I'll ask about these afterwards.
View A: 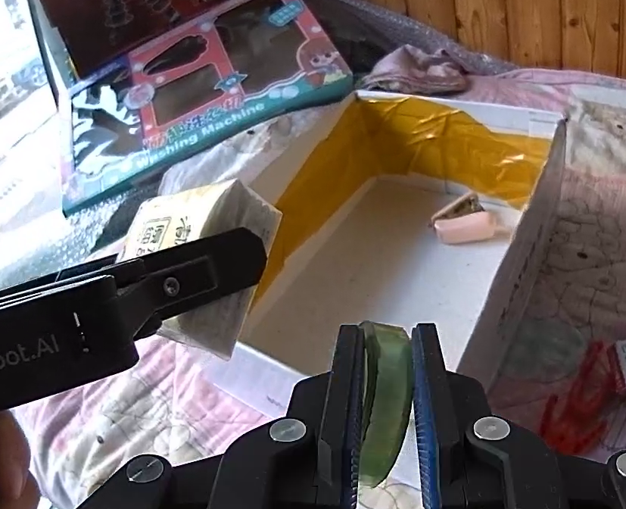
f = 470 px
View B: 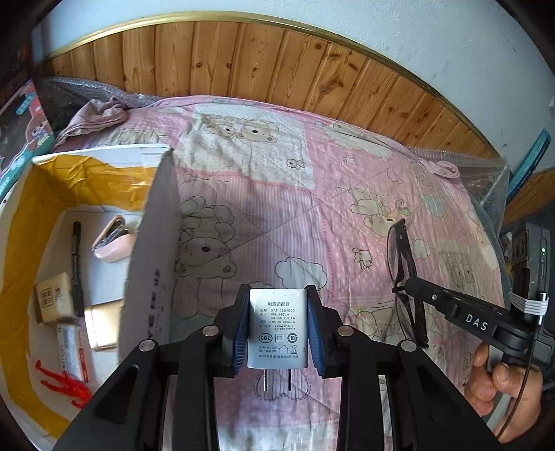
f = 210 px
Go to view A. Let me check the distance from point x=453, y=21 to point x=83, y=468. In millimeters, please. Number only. 805
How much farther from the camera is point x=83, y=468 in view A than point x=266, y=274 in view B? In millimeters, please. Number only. 105
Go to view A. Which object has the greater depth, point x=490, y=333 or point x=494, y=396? point x=494, y=396
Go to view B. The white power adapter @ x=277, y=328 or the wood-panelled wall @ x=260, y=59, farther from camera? wood-panelled wall
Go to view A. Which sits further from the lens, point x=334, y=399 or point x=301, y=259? point x=301, y=259
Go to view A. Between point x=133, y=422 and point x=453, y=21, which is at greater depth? point x=453, y=21
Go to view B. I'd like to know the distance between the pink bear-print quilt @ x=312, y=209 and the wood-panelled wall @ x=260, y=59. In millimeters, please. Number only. 343
